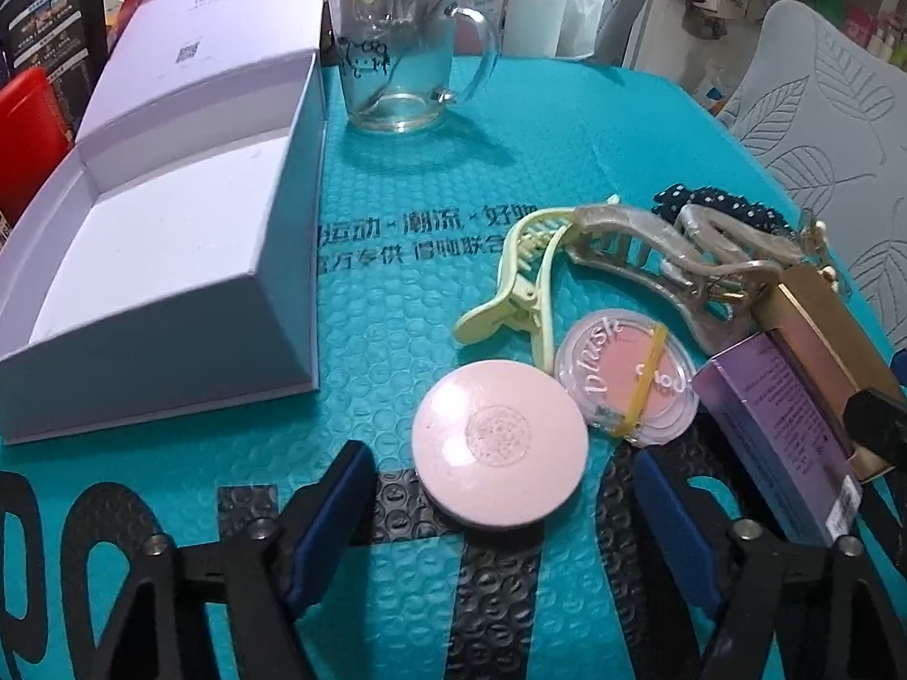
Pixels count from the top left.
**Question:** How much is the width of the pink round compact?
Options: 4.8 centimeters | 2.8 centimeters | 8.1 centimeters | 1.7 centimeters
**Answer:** 4.8 centimeters

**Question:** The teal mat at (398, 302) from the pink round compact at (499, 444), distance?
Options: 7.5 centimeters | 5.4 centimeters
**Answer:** 7.5 centimeters

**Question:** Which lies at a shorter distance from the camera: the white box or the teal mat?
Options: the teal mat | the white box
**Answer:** the white box

